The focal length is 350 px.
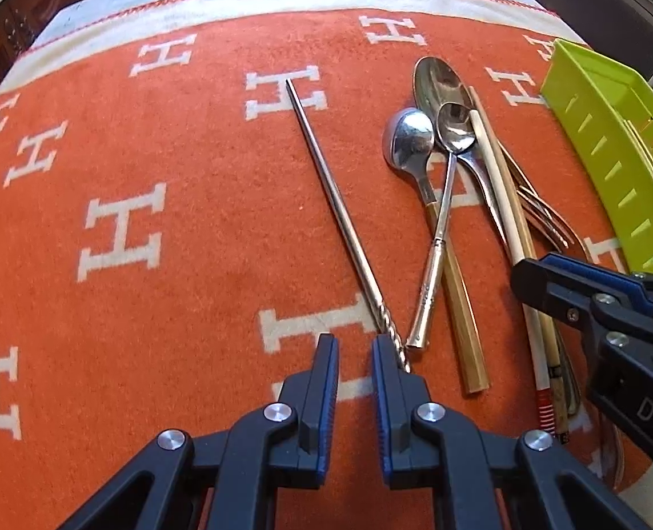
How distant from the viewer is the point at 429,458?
0.069m

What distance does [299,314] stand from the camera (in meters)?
0.139

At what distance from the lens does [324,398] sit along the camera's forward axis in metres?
0.087

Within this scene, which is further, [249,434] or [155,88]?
[155,88]

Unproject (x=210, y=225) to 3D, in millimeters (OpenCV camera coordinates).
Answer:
(-53, -18, 153)

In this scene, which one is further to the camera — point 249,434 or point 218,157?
point 218,157

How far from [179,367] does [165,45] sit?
234 mm

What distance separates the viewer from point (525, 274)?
0.426ft

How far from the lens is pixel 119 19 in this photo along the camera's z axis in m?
0.237

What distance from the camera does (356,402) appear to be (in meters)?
0.126

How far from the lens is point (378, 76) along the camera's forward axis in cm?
20.1

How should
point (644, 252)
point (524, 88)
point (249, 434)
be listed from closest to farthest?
point (249, 434), point (644, 252), point (524, 88)

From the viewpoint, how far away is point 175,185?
0.527 feet

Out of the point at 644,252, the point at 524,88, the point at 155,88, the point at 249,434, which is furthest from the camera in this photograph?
the point at 524,88

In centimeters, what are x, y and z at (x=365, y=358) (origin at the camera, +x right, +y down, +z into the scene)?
(1.5, 3.7, 13.4)

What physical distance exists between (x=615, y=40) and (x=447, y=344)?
2.686 feet

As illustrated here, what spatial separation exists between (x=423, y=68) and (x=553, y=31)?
288 millimetres

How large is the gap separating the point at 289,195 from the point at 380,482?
0.130 meters

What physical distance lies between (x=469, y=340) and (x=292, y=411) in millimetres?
85

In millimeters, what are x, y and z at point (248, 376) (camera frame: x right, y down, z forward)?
(-30, 43, 128)

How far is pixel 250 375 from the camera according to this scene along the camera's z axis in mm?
129

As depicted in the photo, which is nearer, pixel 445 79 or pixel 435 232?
pixel 435 232

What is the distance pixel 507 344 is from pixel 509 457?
83 millimetres
